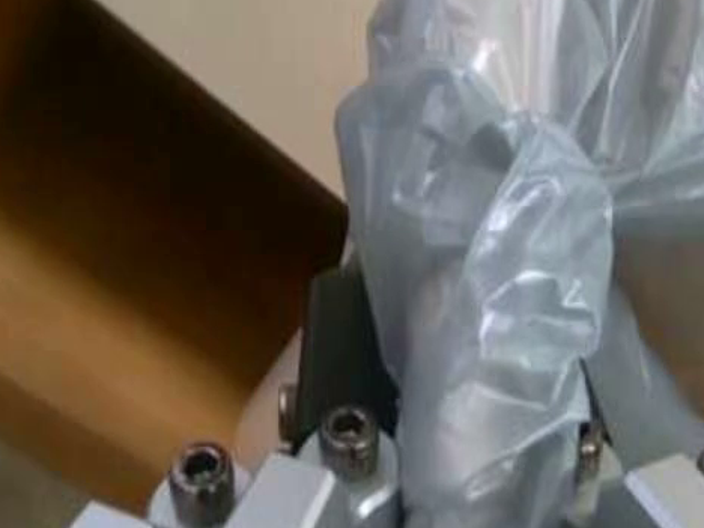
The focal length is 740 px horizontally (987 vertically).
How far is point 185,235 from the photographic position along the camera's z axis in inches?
23.16

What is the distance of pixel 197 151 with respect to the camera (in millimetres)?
654

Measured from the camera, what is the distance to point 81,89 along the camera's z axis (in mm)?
594

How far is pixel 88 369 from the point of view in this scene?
1.559 feet

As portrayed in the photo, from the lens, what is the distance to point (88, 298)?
0.501 m

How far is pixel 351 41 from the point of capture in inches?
12.21

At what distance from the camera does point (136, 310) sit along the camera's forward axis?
522 millimetres

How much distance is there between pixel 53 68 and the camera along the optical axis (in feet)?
1.921

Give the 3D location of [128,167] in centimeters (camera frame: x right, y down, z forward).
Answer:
(-17.8, -5.8, 58.5)

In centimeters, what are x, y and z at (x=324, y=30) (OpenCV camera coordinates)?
(-1.2, -7.4, 30.9)

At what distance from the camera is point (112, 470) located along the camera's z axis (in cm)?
47.9
